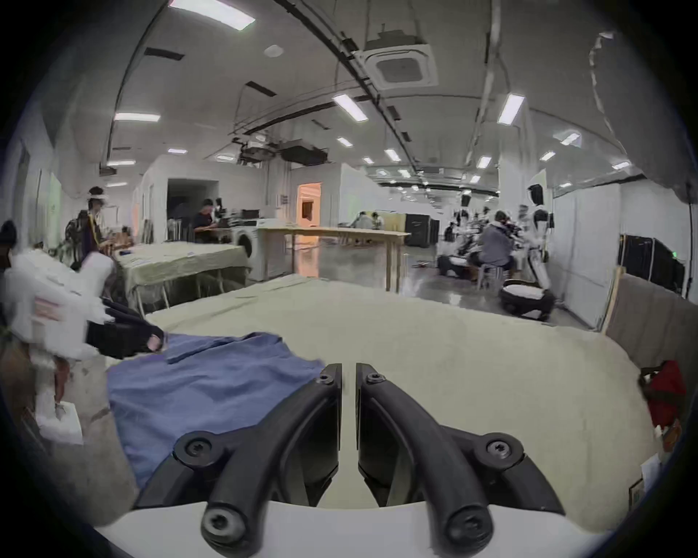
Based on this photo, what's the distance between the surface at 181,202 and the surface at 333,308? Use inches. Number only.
289.0

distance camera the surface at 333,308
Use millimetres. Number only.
845

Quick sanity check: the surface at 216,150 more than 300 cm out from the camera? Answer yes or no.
Yes

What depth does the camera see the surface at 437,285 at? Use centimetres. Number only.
296.5

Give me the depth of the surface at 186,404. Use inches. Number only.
10.8

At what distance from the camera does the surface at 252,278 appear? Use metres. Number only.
2.622

